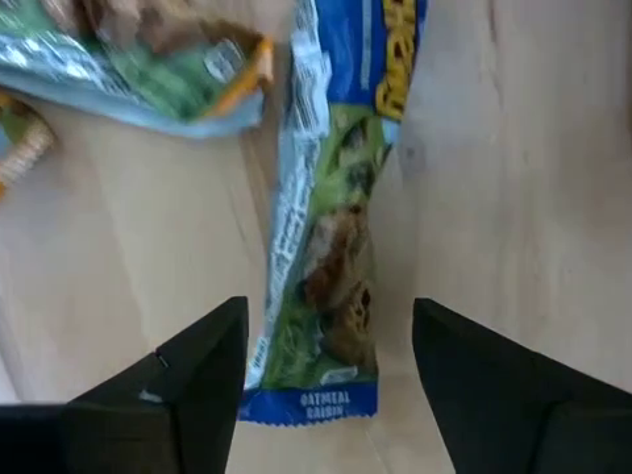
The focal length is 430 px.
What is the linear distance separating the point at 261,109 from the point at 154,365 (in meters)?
0.07

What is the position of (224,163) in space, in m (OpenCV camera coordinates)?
(-0.028, -0.022, 0.127)

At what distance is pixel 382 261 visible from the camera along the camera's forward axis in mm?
132

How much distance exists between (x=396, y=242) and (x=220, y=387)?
0.07 m

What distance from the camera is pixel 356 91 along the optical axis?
3.90 inches

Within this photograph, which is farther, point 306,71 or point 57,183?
point 57,183

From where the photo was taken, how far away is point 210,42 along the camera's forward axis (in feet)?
0.34

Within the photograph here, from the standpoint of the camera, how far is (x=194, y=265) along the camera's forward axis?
132 millimetres

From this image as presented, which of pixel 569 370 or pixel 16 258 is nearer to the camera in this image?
pixel 569 370

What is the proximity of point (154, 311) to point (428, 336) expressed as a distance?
0.09 m

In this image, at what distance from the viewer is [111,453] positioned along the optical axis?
0.132 feet

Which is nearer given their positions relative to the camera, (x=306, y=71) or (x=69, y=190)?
(x=306, y=71)

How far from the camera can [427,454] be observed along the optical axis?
142mm

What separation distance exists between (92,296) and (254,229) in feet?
0.19

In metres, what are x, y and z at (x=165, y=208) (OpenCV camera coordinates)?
(-0.047, -0.009, 0.129)

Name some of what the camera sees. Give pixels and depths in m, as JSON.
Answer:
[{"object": "oatmeal raisin bar", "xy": [328, 265], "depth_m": 0.108}]

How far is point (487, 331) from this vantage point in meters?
0.09

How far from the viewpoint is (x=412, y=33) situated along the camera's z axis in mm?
106
